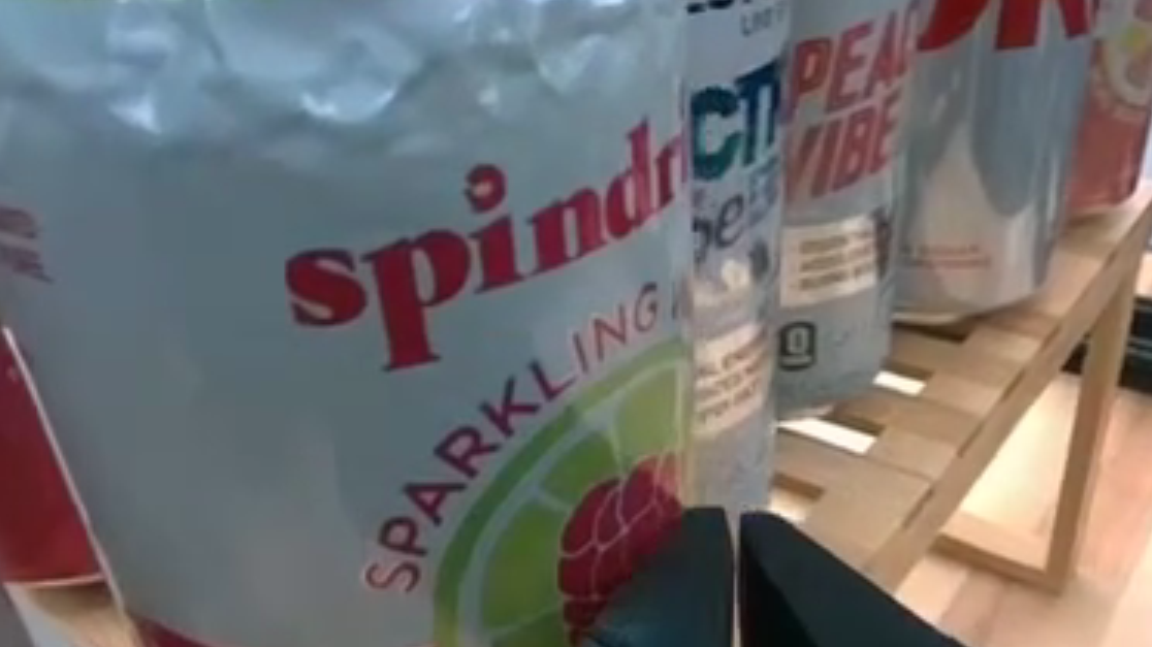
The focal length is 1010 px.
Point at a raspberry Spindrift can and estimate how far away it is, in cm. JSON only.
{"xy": [292, 72], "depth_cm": 6.8}
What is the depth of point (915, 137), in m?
0.22
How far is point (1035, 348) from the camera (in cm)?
24.3
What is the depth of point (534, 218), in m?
0.08
